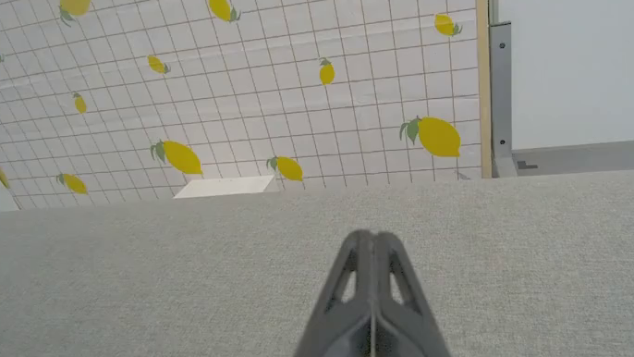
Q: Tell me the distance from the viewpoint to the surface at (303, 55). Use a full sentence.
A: The camera sees the surface at (303, 55) at a depth of 90.2cm.
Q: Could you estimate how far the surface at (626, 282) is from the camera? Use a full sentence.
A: In camera coordinates, the surface at (626, 282) has a depth of 24.5cm.
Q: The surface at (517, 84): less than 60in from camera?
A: yes
